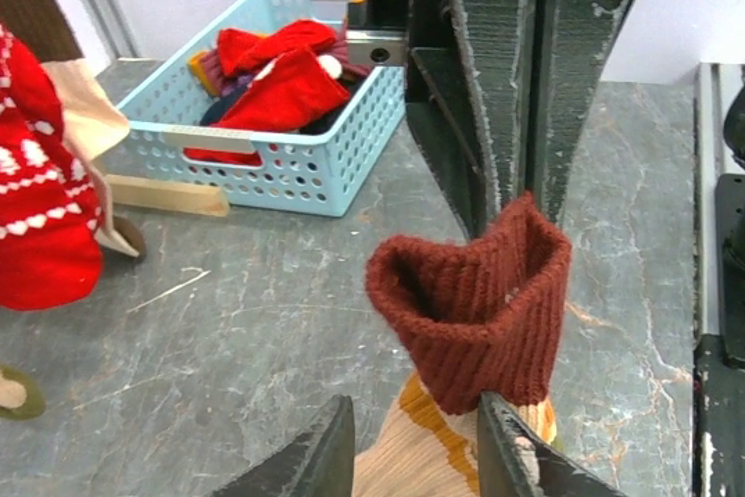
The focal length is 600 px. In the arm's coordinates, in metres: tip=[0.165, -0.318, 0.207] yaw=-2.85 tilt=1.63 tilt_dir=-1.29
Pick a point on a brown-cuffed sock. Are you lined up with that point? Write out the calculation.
Brown-cuffed sock: at (468, 299)
Where the gripper would land if lowered straight down: (415, 407)
Error right in the picture ≈ 0.015 m
Error up in the picture ≈ -0.001 m
Picture right, in the arm's axes = (cos(yaw), sin(yaw)) = (cos(-2.85), sin(-2.85)) = (-0.958, -0.287)
Picture up, in the arm's axes = (-sin(yaw), cos(yaw)) = (0.287, -0.958)
Move = error right · picture right + error up · picture up = 0.015 · (-0.958, -0.287) + (-0.001) · (0.287, -0.958) = (-0.015, -0.003) m
Target = tip + move = (0.165, -0.318) + (-0.015, -0.003) = (0.150, -0.321) m
Distance to move = √((-0.015)² + (-0.003)²) = 0.015 m
Lined up (within 0.02 m)? 0.015 < 0.02, so yes
